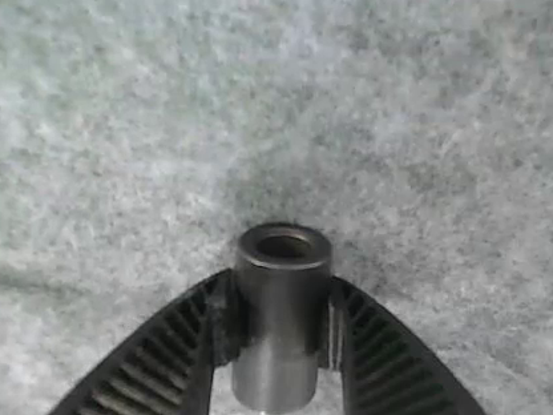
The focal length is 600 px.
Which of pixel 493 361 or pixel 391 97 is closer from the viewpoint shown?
pixel 391 97

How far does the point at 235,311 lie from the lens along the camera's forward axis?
113 millimetres

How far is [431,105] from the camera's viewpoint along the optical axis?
0.350 feet

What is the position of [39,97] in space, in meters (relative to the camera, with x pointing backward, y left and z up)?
(-0.112, 0.043, 0.020)

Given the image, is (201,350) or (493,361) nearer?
(201,350)

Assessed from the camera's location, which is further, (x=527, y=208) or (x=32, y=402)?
(x=32, y=402)

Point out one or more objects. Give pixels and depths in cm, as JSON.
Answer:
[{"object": "sleeve", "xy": [281, 311], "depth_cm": 10.9}]

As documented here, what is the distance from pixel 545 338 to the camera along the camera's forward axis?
124 millimetres

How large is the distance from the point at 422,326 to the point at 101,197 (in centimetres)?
7.1

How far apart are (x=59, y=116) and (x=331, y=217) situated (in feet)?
0.177

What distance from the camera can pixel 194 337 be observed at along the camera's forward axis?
0.104 m

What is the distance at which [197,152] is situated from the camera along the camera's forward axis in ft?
0.374

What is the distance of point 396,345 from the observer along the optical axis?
0.100m

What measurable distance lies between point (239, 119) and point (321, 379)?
61 mm

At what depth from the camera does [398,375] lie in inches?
3.72

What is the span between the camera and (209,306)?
10.8 centimetres

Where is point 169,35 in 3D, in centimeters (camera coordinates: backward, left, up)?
(-10.5, 1.8, 3.0)

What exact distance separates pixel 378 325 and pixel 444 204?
2.7 cm
